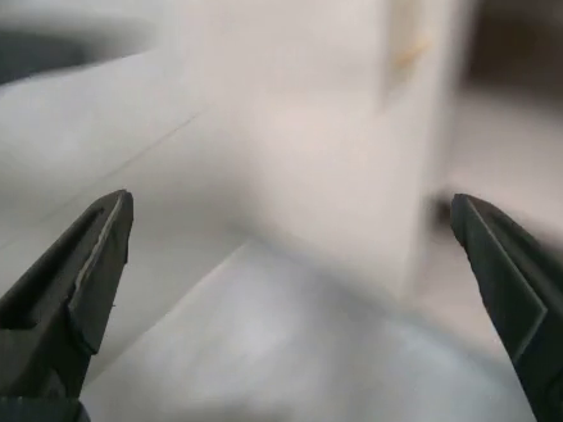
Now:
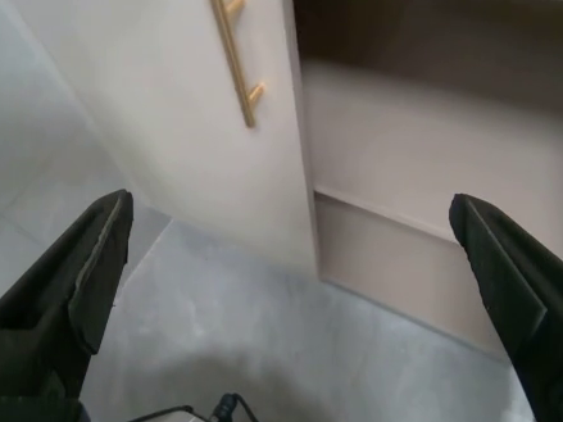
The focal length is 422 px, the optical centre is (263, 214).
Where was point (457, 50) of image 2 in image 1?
out of view
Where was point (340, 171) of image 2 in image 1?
[463, 174]
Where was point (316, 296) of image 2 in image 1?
[392, 338]
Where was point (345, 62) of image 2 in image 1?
[474, 83]
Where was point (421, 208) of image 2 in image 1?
[556, 220]
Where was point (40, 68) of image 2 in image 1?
[185, 45]
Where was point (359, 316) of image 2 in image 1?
[440, 369]
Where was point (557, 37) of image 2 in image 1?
out of view
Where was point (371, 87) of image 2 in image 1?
[501, 107]
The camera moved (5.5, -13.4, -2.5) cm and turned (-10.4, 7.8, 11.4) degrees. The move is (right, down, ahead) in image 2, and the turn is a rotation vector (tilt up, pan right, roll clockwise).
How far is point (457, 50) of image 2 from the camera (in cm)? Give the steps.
Match in image 1: out of view, so can't triangulate
Estimated depth ≈ 62.5 cm
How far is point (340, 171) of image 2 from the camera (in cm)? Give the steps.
Match in image 1: (463, 174)
Lens distortion: small
Corrected for the turn = (463, 174) rotated by (10.4, -7.8, -11.4) degrees = (384, 66)
Parallax in y = 66 - 171 = -105 px
Pixels from centre = 66 - 214 = -148 px
Depth = (focal length × move down - pixels from centre × move ahead) / parallax = (422 × (-13.4) - (-148) × (-2.5)) / (-105) = (-5654.8 - 370) / (-105) = -6024.8 / (-105) = 57.4 cm
